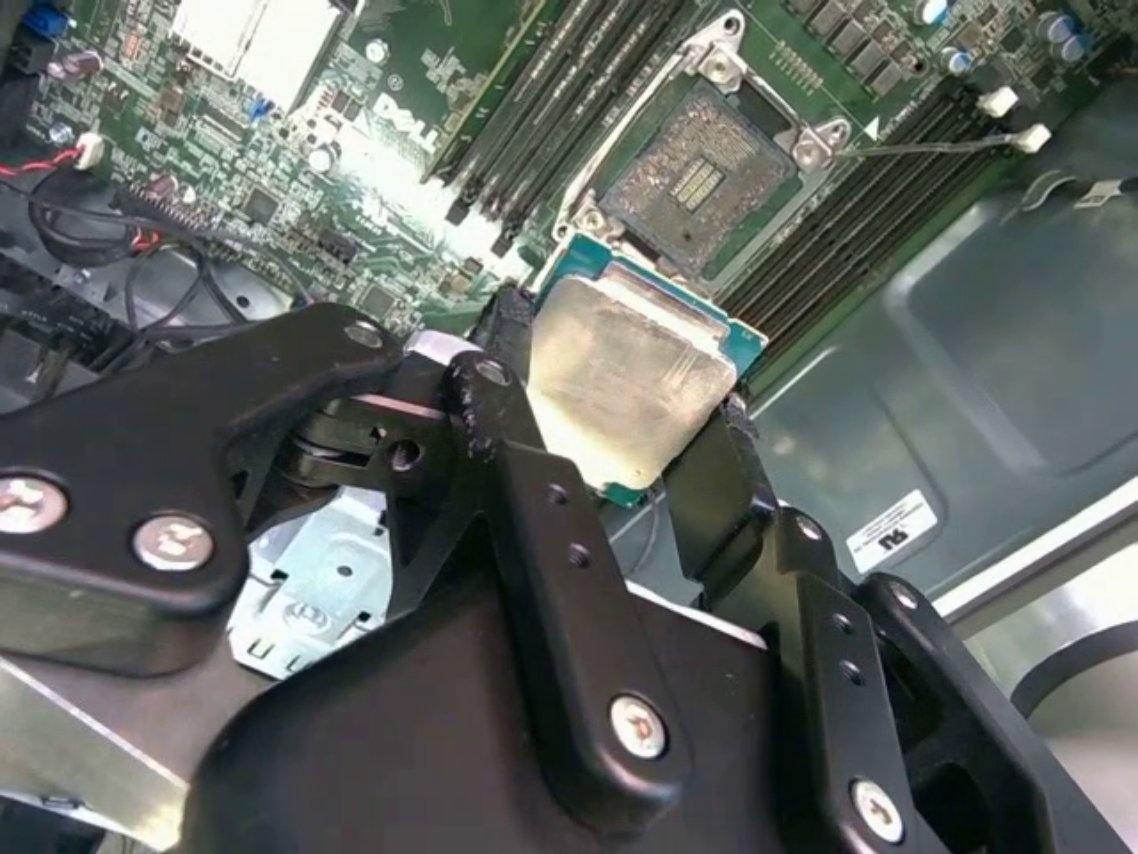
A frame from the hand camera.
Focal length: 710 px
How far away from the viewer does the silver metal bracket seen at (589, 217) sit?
27.5 centimeters

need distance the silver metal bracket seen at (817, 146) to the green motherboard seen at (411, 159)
15.3 centimeters

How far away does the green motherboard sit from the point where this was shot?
27.0 centimeters

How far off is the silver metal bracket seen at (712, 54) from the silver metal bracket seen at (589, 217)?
7.1 centimeters

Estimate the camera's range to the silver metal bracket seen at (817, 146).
26.0 centimeters

